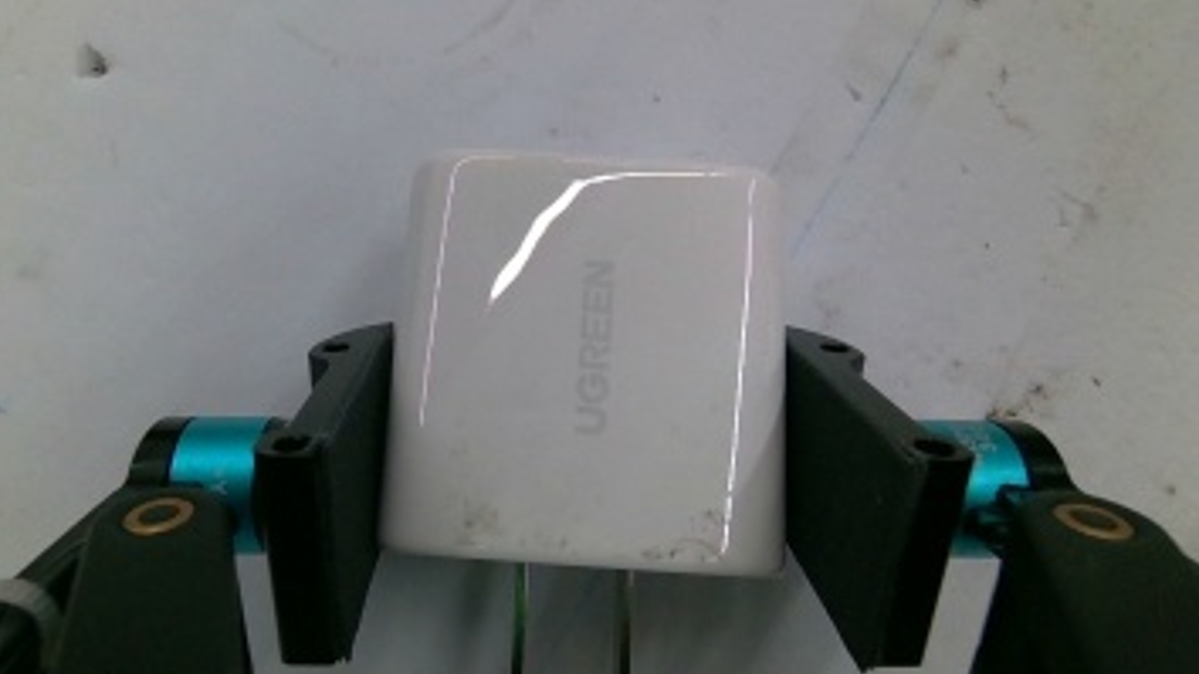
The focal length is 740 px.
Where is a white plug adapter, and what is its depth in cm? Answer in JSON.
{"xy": [587, 441], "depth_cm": 7.9}
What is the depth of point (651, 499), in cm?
7.8
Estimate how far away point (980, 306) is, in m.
0.114
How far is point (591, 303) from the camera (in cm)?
8.0
